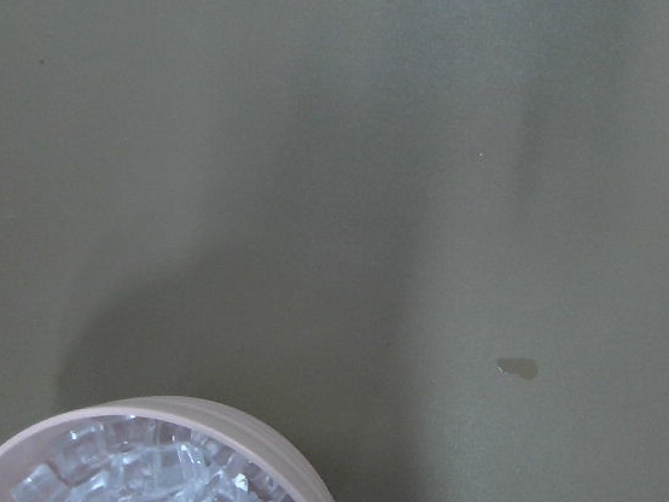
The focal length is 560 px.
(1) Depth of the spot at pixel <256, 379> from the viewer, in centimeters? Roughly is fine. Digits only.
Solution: 33
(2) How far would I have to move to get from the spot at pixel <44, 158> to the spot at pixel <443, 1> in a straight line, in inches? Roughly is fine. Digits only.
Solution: 10
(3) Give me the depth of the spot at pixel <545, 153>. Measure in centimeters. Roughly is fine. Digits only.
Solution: 29
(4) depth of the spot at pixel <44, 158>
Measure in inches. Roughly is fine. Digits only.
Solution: 13
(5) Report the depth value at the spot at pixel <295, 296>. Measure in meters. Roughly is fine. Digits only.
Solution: 0.32
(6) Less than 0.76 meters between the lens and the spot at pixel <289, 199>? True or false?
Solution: True.
